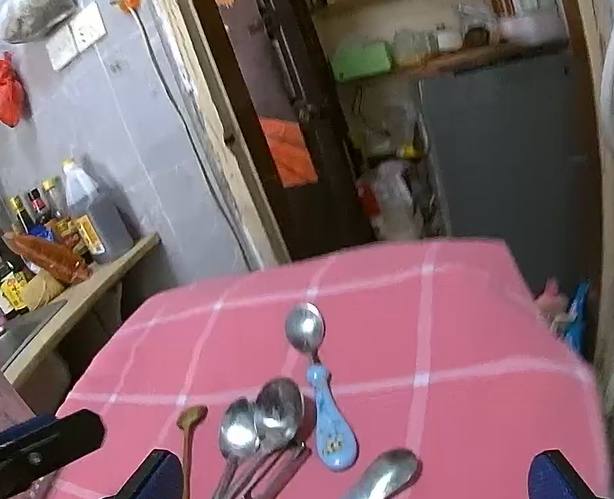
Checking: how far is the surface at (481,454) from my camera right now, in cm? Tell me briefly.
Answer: Estimated at 16.5 cm.
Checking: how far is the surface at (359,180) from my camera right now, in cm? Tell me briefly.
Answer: Estimated at 167.1 cm.
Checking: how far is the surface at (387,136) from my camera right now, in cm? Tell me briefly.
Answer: Estimated at 194.3 cm.
